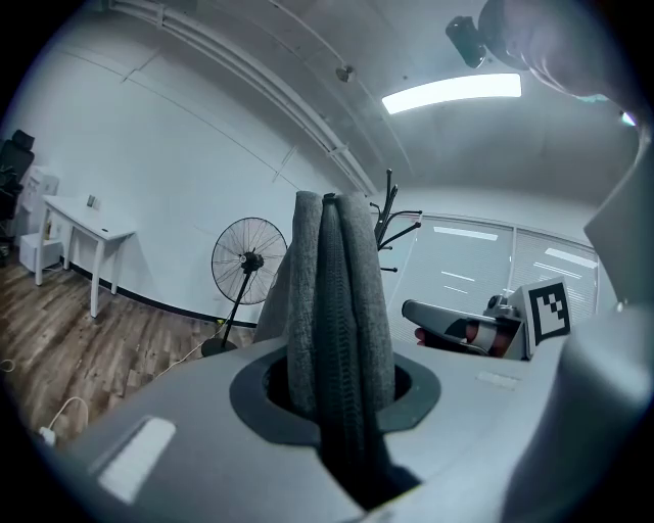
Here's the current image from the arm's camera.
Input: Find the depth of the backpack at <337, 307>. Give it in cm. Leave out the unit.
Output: 7.3
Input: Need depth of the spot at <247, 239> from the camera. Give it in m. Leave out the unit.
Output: 1.201
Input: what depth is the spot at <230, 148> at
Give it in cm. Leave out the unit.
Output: 124.1
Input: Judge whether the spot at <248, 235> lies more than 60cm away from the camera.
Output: Yes
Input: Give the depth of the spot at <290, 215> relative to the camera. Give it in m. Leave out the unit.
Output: 1.907
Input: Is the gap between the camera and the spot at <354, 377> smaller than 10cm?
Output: Yes
